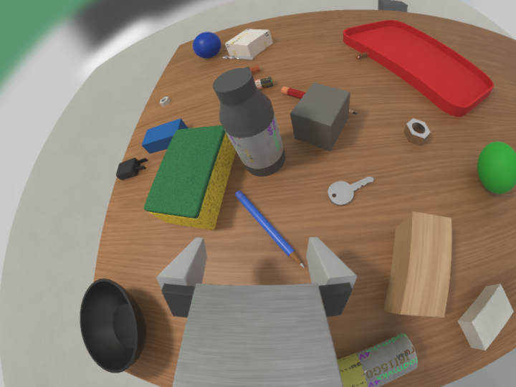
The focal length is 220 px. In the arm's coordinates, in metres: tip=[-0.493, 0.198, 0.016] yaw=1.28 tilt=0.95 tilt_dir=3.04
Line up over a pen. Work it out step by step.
Pen: at (268, 227)
Going straight down, the gripper lands at: (270, 259)
Gap right in the picture ≈ 0.000 m
Gap up in the picture ≈ 0.027 m
Picture right, in the arm's axes = (cos(yaw), sin(yaw)) = (cos(1.28), sin(1.28)) = (0.287, 0.958)
Picture up, in the arm's axes = (-sin(yaw), cos(yaw)) = (-0.958, 0.287)
Move = gap right × picture right + gap up × picture up = 0.000 × (0.287, 0.958) + 0.027 × (-0.958, 0.287) = (-0.026, 0.008) m
Goal = tip + move = (-0.493, 0.198) + (-0.026, 0.008) = (-0.519, 0.206) m
Length of the move = √((-0.026)² + 0.008²) = 0.027 m
Already lined up (within 0.02 m)? 0.027 ≥ 0.02, so no
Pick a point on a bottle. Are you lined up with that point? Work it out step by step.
Bottle: at (249, 122)
Going straight down, the gripper lands at: (270, 259)
Gap right in the picture ≈ 0.002 m
Gap up in the picture ≈ 0.086 m
Picture right, in the arm's axes = (cos(yaw), sin(yaw)) = (cos(1.28), sin(1.28)) = (0.287, 0.958)
Picture up, in the arm's axes = (-sin(yaw), cos(yaw)) = (-0.958, 0.287)
Move = gap right × picture right + gap up × picture up = 0.002 × (0.287, 0.958) + 0.086 × (-0.958, 0.287) = (-0.082, 0.027) m
Goal = tip + move = (-0.493, 0.198) + (-0.082, 0.027) = (-0.575, 0.225) m
Length of the move = √((-0.082)² + 0.027²) = 0.086 m
Lined up (within 0.02 m)? 0.086 ≥ 0.02, so no
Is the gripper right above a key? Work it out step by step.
Key: at (345, 190)
Going straight down, the gripper lands at: (270, 259)
Gap right in the picture ≈ 0.072 m
Gap up in the picture ≈ 0.055 m
Picture right, in the arm's axes = (cos(yaw), sin(yaw)) = (cos(1.28), sin(1.28)) = (0.287, 0.958)
Picture up, in the arm's axes = (-sin(yaw), cos(yaw)) = (-0.958, 0.287)
Move = gap right × picture right + gap up × picture up = 0.072 × (0.287, 0.958) + 0.055 × (-0.958, 0.287) = (-0.032, 0.085) m
Goal = tip + move = (-0.493, 0.198) + (-0.032, 0.085) = (-0.525, 0.283) m
Length of the move = √((-0.032)² + 0.085²) = 0.091 m
Lined up (within 0.02 m)? 0.091 ≥ 0.02, so no
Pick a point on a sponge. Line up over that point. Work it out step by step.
Sponge: at (192, 178)
Going straight down, the gripper lands at: (270, 259)
Gap right in the picture ≈ -0.061 m
Gap up in the picture ≈ 0.068 m
Picture right, in the arm's axes = (cos(yaw), sin(yaw)) = (cos(1.28), sin(1.28)) = (0.287, 0.958)
Picture up, in the arm's axes = (-sin(yaw), cos(yaw)) = (-0.958, 0.287)
Move = gap right × picture right + gap up × picture up = -0.061 × (0.287, 0.958) + 0.068 × (-0.958, 0.287) = (-0.083, -0.039) m
Goal = tip + move = (-0.493, 0.198) + (-0.083, -0.039) = (-0.576, 0.159) m
Length of the move = √((-0.083)² + (-0.039)²) = 0.092 m
Already lined up (within 0.02 m)? 0.092 ≥ 0.02, so no
